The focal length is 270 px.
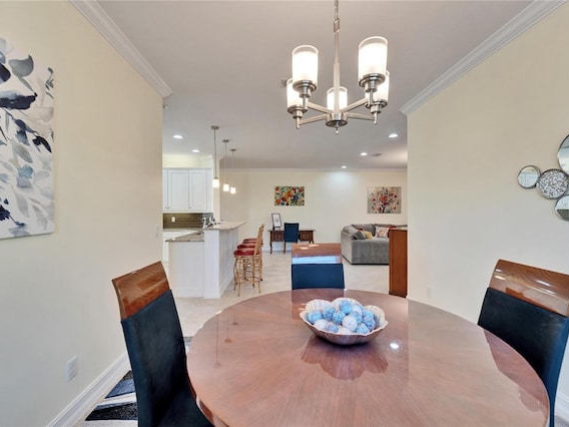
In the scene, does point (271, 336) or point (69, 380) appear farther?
point (69, 380)

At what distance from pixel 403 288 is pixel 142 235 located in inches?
131

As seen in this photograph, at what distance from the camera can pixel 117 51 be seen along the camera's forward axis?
2.01m

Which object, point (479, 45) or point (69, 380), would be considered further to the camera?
point (479, 45)

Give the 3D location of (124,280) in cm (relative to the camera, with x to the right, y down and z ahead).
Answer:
(-65, 27, 108)

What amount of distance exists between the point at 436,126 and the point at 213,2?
237 centimetres

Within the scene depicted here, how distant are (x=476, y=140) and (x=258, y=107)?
2.27 metres

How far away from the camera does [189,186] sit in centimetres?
610

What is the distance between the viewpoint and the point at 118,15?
5.72 ft

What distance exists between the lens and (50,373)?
1451 millimetres

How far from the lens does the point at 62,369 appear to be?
1.53 metres

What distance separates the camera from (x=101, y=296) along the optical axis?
1.86 meters

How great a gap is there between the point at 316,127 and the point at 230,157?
2.82 m

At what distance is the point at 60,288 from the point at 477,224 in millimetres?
3027

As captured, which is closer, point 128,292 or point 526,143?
point 128,292

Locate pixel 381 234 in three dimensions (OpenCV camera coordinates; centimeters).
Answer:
(255, 54, 704)

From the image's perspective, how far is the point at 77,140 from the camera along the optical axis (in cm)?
165

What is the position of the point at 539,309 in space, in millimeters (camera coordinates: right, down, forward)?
(1054, 396, 1105)

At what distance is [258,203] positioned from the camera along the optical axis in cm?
809

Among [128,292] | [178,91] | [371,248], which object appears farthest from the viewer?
[371,248]

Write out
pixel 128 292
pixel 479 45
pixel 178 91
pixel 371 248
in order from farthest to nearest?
pixel 371 248, pixel 178 91, pixel 479 45, pixel 128 292

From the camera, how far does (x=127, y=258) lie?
2.17m

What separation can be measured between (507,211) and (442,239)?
2.51 feet
